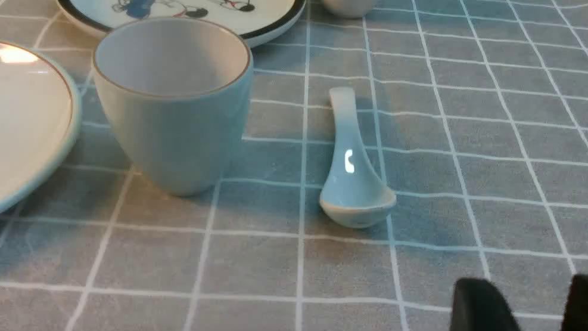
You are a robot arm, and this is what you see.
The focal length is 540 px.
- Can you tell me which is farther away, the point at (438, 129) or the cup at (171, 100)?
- the point at (438, 129)
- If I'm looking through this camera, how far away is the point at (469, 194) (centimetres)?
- around 31.9 cm
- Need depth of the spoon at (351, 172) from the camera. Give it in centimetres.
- around 31.5 cm
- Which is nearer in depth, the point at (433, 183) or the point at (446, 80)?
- the point at (433, 183)
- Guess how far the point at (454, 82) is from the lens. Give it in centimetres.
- around 40.6 cm
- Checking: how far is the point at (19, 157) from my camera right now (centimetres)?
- around 30.3 cm
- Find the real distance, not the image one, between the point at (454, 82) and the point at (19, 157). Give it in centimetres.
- around 29.4 cm
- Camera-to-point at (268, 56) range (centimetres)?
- around 41.5 cm
